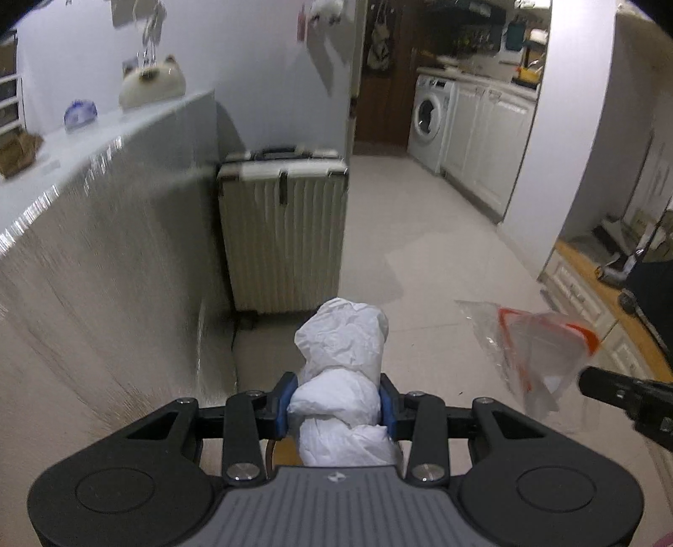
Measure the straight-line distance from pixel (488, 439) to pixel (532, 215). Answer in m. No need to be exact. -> 1.75 m
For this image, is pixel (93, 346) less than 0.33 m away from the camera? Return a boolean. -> true
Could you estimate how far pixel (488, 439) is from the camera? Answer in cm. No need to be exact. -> 7 cm
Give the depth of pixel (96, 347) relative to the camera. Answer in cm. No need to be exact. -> 20 cm
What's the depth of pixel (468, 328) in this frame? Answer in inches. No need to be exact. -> 45 in
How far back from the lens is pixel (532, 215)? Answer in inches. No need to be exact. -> 55 in
